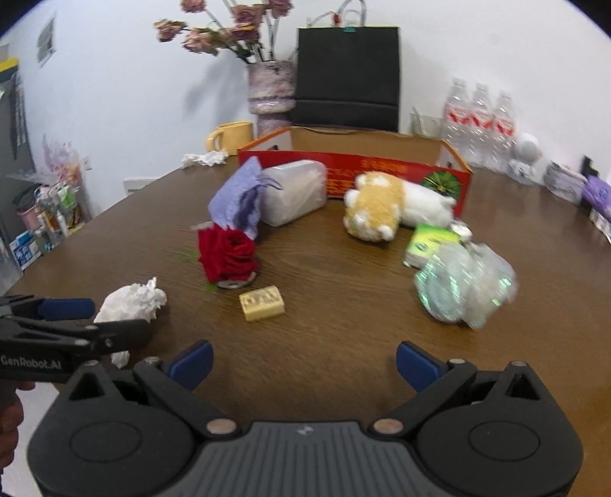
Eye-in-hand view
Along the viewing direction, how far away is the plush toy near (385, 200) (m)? Approx. 0.273 m.
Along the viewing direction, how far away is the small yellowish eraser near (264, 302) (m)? Approx. 0.215 m.
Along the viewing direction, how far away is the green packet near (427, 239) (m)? Approx. 0.266 m.
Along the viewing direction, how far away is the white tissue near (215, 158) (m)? Approx. 0.586 m.
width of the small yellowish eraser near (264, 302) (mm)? Approx. 31 mm.
